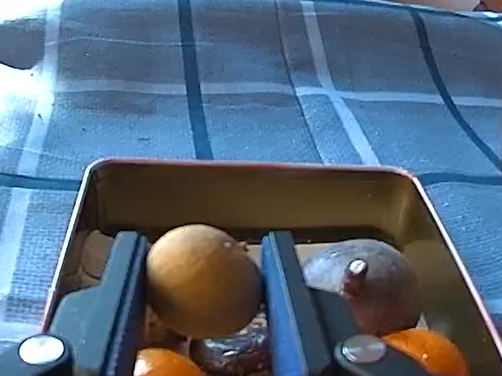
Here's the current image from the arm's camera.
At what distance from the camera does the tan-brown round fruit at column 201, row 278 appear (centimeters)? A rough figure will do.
The camera is 10 cm from the tan-brown round fruit at column 201, row 278.
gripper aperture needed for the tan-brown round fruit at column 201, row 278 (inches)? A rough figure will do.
Roughly 1 in.
